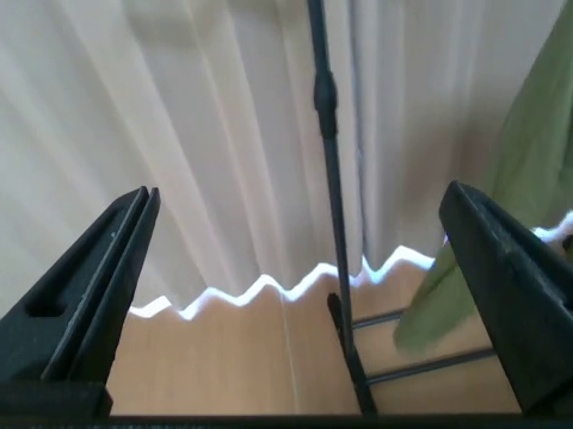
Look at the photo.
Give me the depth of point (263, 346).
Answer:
46.7 in
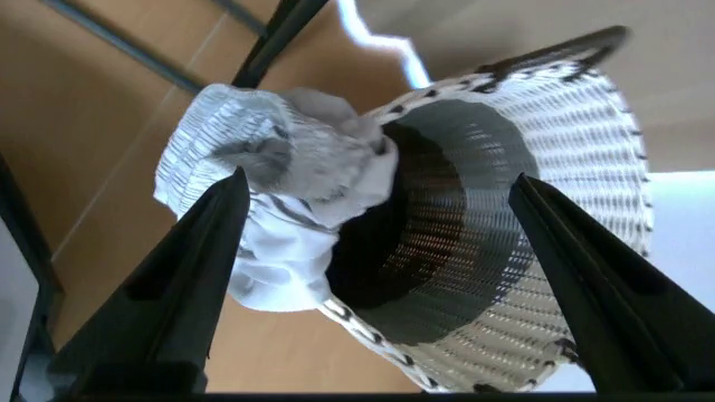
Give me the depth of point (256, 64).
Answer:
23.4 in
